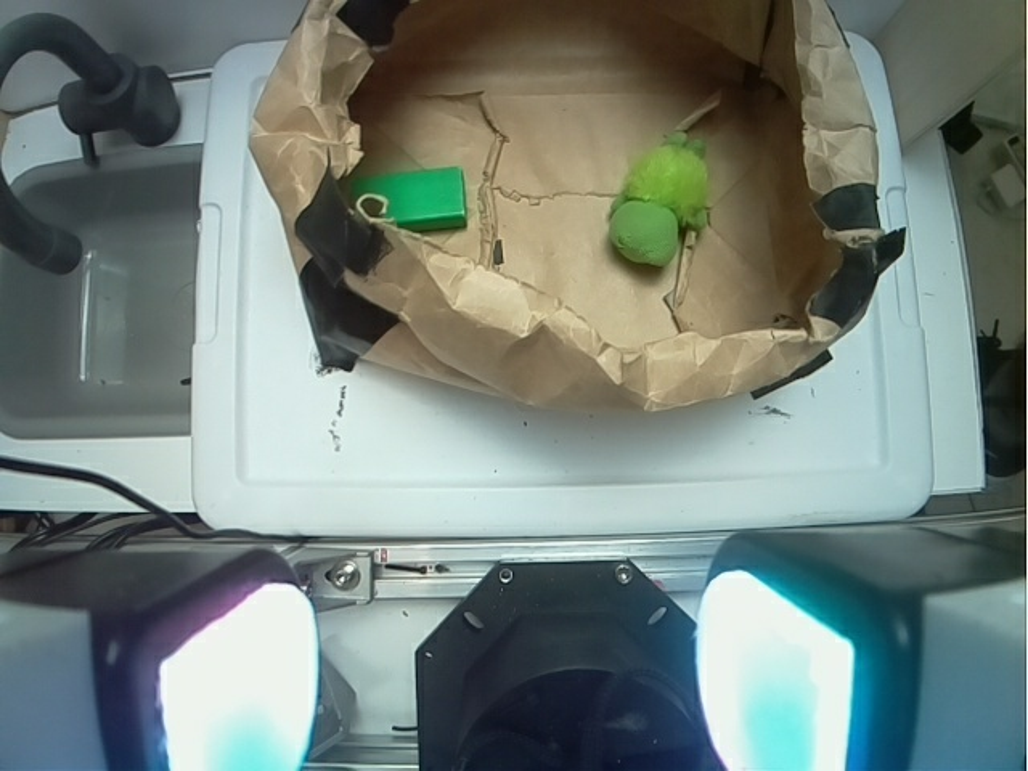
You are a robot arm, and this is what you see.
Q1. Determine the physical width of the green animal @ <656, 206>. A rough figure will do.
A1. Just about 0.06 m.

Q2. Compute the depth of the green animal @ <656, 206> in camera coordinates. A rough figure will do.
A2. That's 0.27 m.

